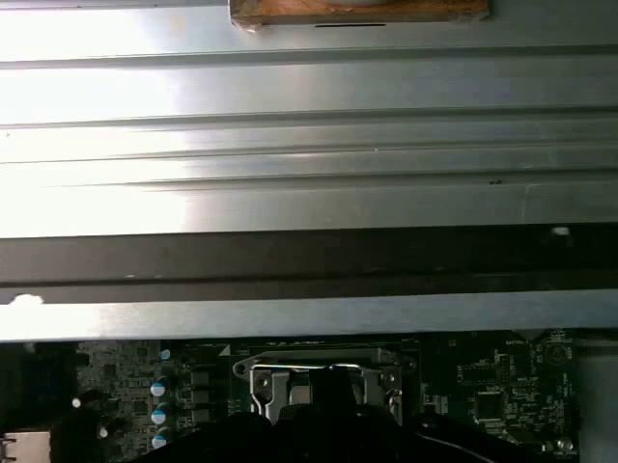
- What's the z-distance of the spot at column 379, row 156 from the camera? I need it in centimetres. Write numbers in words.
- twenty-four centimetres
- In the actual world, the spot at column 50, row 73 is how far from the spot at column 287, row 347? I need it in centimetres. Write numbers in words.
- twenty-three centimetres
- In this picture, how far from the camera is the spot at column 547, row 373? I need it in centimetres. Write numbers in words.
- twenty-two centimetres
